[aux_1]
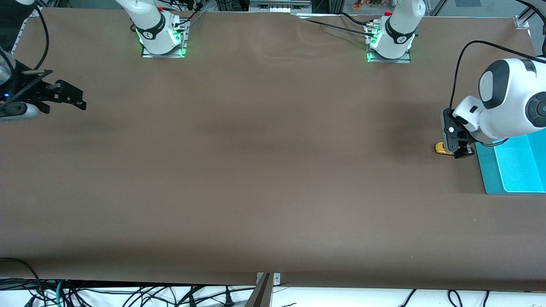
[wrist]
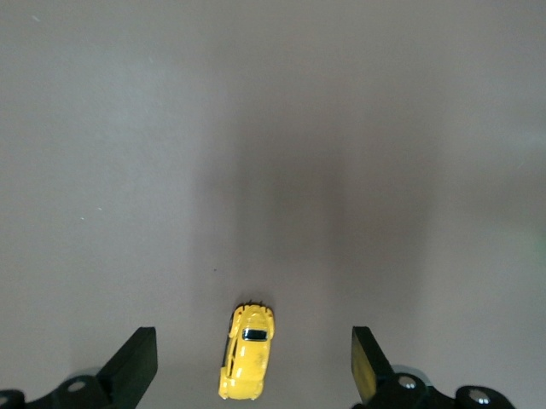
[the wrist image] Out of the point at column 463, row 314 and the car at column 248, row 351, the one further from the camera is the point at column 463, row 314.
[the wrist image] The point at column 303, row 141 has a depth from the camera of 32.8 cm.
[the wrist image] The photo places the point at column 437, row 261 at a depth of 38.4 cm.
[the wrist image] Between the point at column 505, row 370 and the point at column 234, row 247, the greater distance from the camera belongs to the point at column 505, row 370.
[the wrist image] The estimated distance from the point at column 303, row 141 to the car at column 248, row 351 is 21.4 cm.
